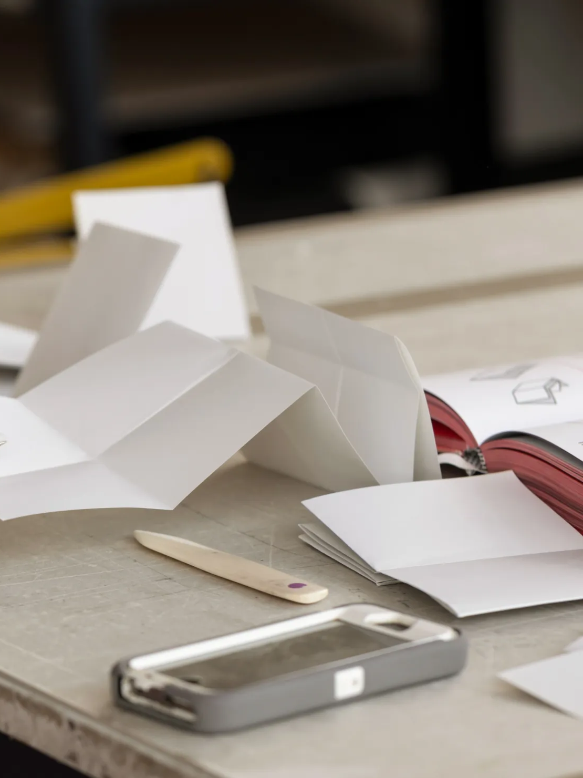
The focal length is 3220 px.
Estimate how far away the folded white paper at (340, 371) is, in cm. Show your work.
Edge pixels: (336, 314), (336, 490)
True span parallel to the image plane ≈ 9.8 cm
Span in pixels = 490 - 314 = 176 px
Depth = focal length * true span / span in pixels = 3220 * 9.8 / 176 = 179.3 cm
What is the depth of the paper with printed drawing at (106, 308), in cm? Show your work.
Edge pixels: (103, 223), (20, 395)
True span parallel to the image plane ≈ 11.9 cm
Span in pixels = sqrt((103 - 20)^2 + (395 - 223)^2) = 191 px
Depth = focal length * true span / span in pixels = 3220 * 11.9 / 191 = 200.6 cm
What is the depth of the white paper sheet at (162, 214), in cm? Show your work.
Edge pixels: (78, 240), (234, 240)
True span parallel to the image plane ≈ 10.9 cm
Span in pixels = 234 - 78 = 156 px
Depth = focal length * true span / span in pixels = 3220 * 10.9 / 156 = 225.0 cm
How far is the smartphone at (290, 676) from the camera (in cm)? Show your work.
Edge pixels: (120, 707), (452, 627)
True span parallel to the image plane ≈ 16.3 cm
Span in pixels = sqrt((452 - 120)^2 + (707 - 627)^2) = 342 px
Depth = focal length * true span / span in pixels = 3220 * 16.3 / 342 = 153.5 cm
